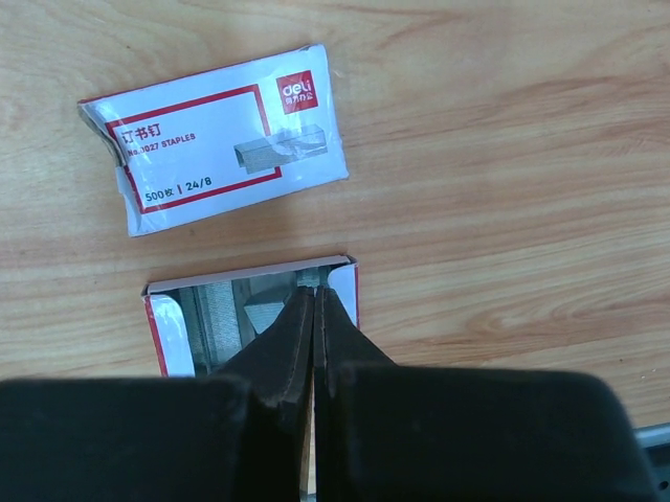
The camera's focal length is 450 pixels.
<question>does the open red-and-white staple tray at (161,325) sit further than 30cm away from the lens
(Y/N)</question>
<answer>N.</answer>
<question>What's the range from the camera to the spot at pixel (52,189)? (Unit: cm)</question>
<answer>12.9cm.</answer>
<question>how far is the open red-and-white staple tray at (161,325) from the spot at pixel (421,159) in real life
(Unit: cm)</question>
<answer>10.3cm.</answer>
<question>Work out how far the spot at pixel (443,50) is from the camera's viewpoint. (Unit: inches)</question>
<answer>5.6in.</answer>
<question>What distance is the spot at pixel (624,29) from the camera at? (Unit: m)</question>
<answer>0.154m.</answer>
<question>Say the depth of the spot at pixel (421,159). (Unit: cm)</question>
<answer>15.3cm.</answer>
